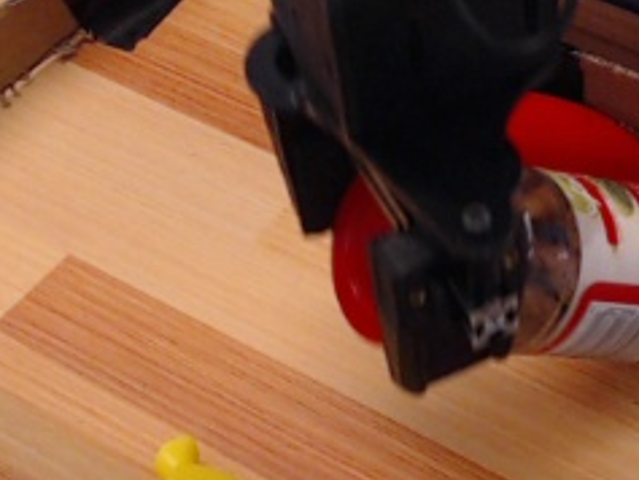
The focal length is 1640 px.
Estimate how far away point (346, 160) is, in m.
0.37
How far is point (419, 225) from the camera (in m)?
0.32
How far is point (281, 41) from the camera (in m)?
0.35
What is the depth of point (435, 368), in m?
0.35
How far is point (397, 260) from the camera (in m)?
0.31
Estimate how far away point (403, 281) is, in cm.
31.2
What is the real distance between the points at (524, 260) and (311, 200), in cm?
7.3
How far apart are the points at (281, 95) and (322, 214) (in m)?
0.04
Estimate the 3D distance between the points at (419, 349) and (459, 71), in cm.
5.7
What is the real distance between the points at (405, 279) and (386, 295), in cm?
1.6
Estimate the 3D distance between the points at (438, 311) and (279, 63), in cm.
6.9
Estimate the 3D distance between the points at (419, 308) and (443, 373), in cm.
3.9
